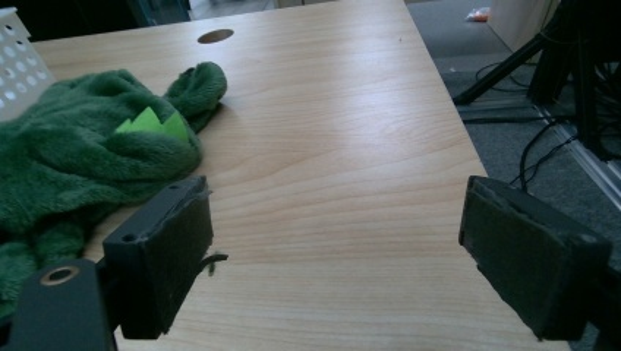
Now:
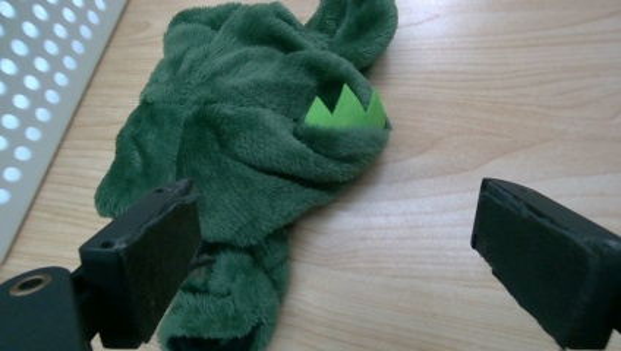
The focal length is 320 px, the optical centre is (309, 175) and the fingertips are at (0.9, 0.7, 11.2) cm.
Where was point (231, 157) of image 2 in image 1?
[36, 160]
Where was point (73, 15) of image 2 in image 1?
out of view
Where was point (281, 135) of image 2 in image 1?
[84, 140]
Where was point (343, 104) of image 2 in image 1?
[141, 118]
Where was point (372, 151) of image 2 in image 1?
[161, 151]
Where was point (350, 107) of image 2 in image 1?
[147, 120]
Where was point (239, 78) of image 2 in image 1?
[71, 110]
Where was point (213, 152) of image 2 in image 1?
[20, 156]
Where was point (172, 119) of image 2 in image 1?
[2, 140]
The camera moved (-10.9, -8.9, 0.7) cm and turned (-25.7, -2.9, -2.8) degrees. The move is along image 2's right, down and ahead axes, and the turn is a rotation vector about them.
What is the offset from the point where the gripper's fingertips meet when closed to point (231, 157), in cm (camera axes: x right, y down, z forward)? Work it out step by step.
Match in image 1: (36, 160)
Lens distortion: small
Without the rotation = (36, 160) rotated by (25.7, 2.9, 2.8) degrees = (32, -9)
Shift in x = 32 - 231 = -199 px
Pixels from centre = 32 - 309 = -277 px
Depth = (focal length · move right - pixels from centre · move ahead) / shift = (320 · (-10.9) - (-277) · 0.7) / (-199) = (-3488 - (-193.9)) / (-199) = -3294.1 / (-199) = 16.6 cm
Right of the camera = (x - centre x) · depth / focal length = (231 - 309) · 16.6 / 320 = -4.0 cm
Down from the camera = (y - centre y) · depth / focal length = (157 - 175) · 16.6 / 320 = -0.9 cm
Offset = (right, down, depth) - fingertips = (-4.0, -0.9, 16.6) - (0.9, 0.7, 11.2) = (-4.9, -1.6, 5.4) cm
If I closed now, would that point be between the fingertips? no
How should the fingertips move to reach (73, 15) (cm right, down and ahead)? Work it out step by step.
Match in image 1: out of view, so can't triangulate
Estimated depth ≈ 23.3 cm
Right of the camera ≈ -17.4 cm
Down from the camera ≈ -11.8 cm
Offset = (right, down, depth) - fingertips = (-17.4, -11.8, 23.3) - (0.9, 0.7, 11.2) = (-18.3, -12.5, 12.1) cm
If I closed now, would that point be between the fingertips? no
